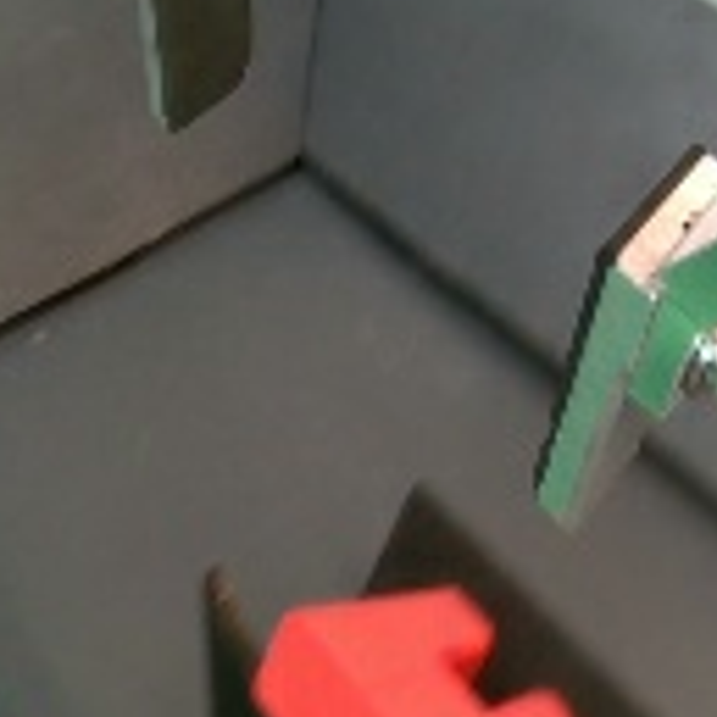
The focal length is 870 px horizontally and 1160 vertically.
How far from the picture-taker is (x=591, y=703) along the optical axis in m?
0.296

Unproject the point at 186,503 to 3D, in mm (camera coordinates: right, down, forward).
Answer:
(-75, 47, 373)

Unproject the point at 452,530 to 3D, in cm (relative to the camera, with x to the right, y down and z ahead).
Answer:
(3.5, 4.9, 33.0)

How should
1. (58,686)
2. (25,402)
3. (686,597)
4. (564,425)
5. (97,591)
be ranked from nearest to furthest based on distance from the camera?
(564,425), (58,686), (97,591), (686,597), (25,402)

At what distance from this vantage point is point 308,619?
239mm

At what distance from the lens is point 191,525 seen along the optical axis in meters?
0.367

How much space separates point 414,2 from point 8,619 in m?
0.340

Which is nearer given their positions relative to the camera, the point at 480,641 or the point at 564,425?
the point at 564,425

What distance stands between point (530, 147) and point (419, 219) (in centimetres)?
6.5

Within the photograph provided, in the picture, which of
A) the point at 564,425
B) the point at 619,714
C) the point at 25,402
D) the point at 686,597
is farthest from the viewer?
the point at 25,402

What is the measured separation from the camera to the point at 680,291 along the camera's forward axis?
0.340 ft

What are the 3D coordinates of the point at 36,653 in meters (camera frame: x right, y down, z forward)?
(-0.123, 0.085, 0.322)

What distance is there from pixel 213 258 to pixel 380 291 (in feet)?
0.303

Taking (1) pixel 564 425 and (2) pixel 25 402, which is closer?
(1) pixel 564 425

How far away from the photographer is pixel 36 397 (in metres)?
0.403

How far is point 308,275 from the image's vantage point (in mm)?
477

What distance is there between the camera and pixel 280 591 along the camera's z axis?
13.79 inches

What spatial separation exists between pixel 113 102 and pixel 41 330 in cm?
10.1

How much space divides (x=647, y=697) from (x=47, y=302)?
314mm

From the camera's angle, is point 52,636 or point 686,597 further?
point 686,597

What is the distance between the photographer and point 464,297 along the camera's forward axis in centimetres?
46.8

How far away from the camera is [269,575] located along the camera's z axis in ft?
1.165

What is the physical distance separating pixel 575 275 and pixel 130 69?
0.812ft
